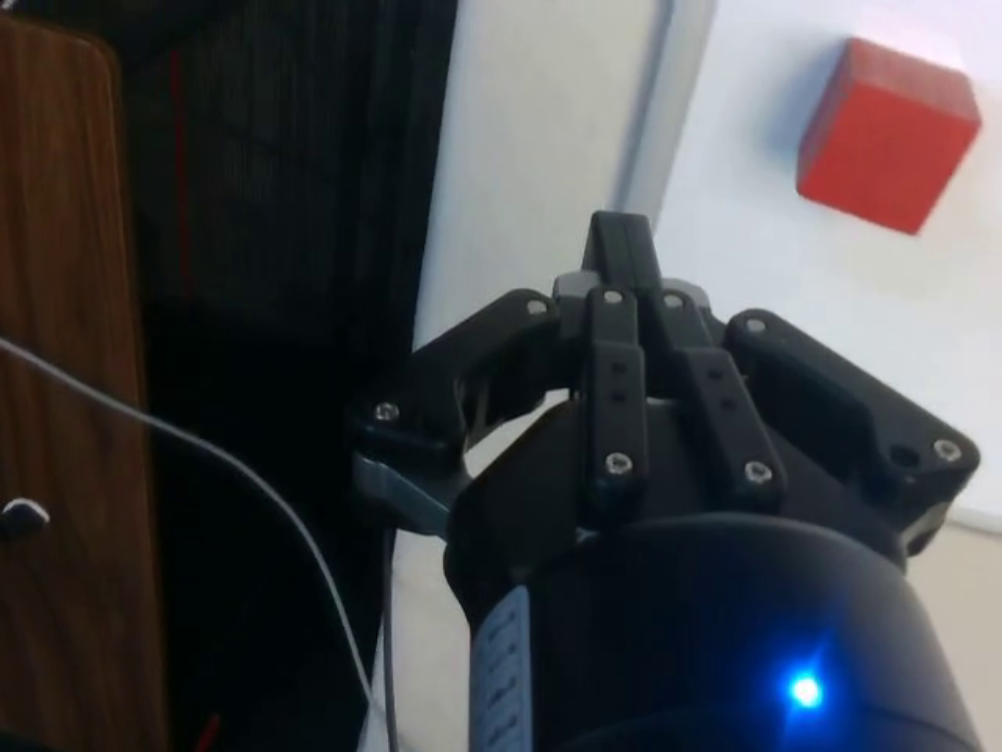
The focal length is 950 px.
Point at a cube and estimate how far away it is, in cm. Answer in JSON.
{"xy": [893, 132], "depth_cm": 34.7}
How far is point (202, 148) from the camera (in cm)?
143.3
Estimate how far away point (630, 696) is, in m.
0.102
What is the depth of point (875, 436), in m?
0.158
